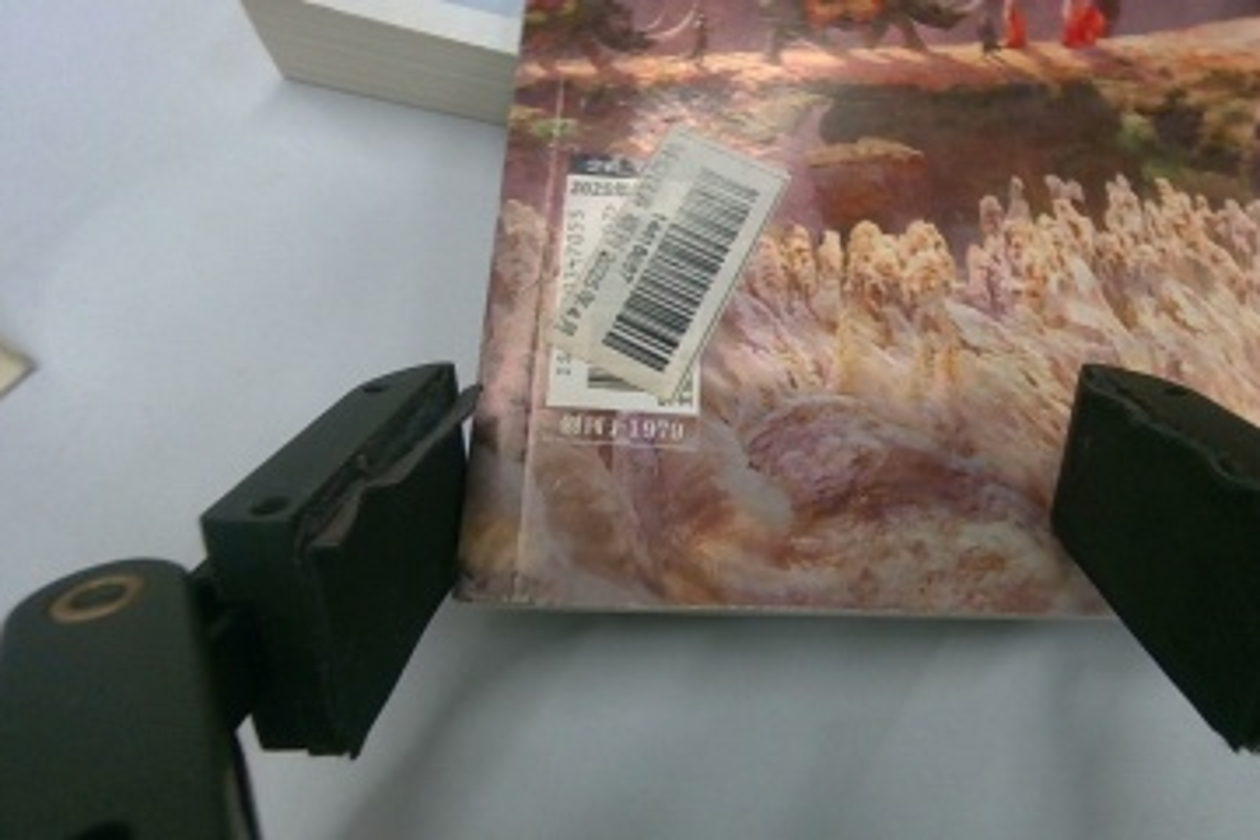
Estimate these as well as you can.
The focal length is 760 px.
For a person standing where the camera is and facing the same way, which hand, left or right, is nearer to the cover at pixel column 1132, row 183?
Right.
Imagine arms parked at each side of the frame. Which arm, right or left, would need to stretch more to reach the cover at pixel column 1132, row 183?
Left.
